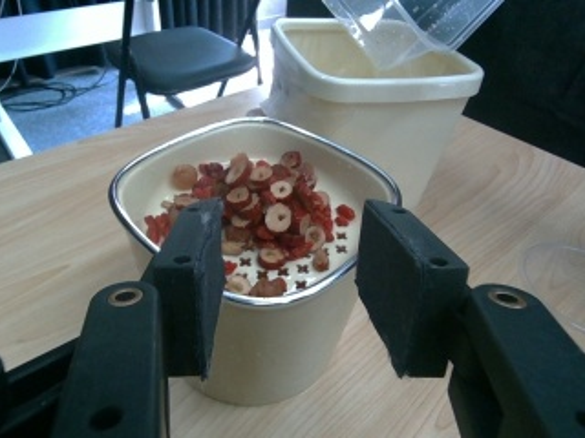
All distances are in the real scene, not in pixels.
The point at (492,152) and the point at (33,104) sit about 1904 mm from each other.
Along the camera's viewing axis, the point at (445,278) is 76 mm out.
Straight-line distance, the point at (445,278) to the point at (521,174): 505 mm.
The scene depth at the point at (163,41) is 1206 mm.
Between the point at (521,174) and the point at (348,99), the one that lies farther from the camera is the point at (521,174).
